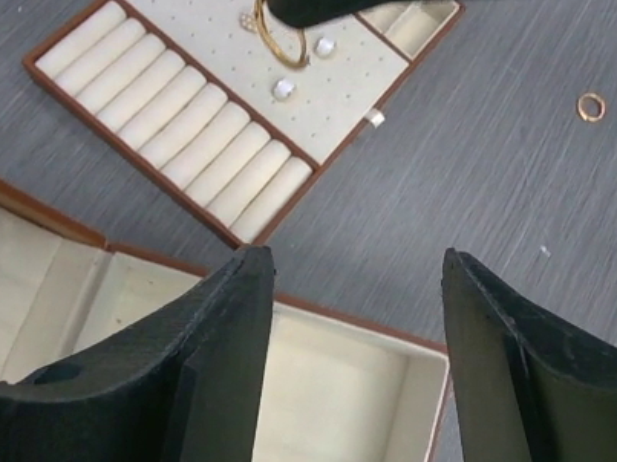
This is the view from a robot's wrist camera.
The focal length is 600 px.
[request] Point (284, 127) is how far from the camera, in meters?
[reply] 0.336 m
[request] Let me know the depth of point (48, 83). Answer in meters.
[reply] 0.319 m
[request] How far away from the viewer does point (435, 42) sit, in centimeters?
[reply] 36.5 cm
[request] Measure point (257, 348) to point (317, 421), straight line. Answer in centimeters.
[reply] 21.5 cm
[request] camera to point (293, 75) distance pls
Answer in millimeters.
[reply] 342 mm
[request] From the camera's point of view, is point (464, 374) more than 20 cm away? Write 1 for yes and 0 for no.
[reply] 0
